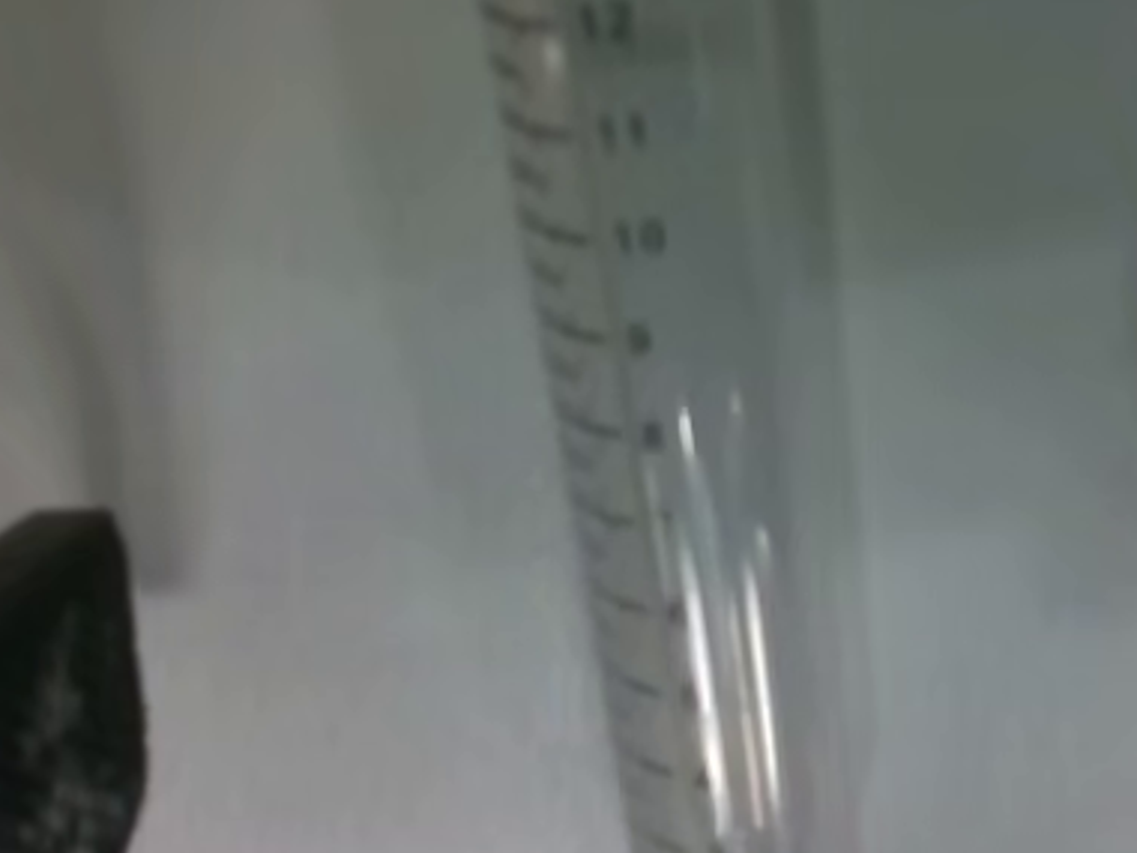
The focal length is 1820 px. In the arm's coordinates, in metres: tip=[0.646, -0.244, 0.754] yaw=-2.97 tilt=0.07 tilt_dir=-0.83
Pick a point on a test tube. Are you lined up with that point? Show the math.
Test tube: at (659, 351)
Where the gripper would land: (758, 568)
Gap right in the picture ≈ -0.007 m
Gap up in the picture ≈ 0.016 m
Picture right, in the arm's axes = (cos(yaw), sin(yaw)) = (cos(-2.97), sin(-2.97)) = (-0.985, -0.171)
Picture up, in the arm's axes = (-sin(yaw), cos(yaw)) = (0.171, -0.985)
Move = gap right × picture right + gap up × picture up = -0.007 × (-0.985, -0.171) + 0.016 × (0.171, -0.985) = (0.010, -0.015) m
Goal = tip + move = (0.646, -0.244) + (0.010, -0.015) = (0.656, -0.259) m
Length of the move = √(0.010² + (-0.015)²) = 0.018 m
Lined up (within 0.02 m)? 0.018 < 0.02, so yes
